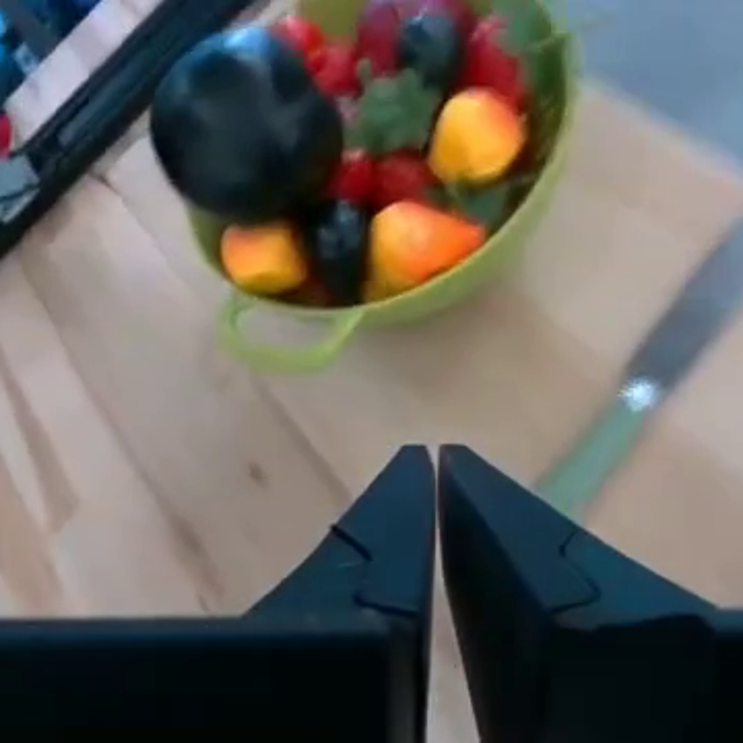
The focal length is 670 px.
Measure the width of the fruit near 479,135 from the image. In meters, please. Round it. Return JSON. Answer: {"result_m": 0.03}
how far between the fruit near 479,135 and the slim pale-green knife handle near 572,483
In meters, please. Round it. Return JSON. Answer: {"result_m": 0.12}
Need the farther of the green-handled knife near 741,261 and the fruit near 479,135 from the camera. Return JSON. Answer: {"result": "green-handled knife"}
